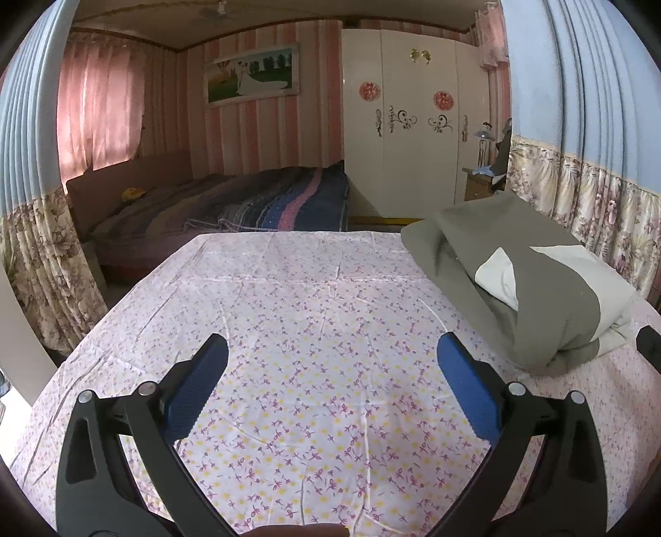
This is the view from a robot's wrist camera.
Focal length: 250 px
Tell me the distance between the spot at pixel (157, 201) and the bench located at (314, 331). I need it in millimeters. 2207
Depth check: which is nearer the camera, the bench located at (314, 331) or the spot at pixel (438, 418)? spot at pixel (438, 418)
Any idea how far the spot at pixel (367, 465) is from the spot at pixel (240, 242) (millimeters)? 437
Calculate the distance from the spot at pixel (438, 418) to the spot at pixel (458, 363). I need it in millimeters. 116
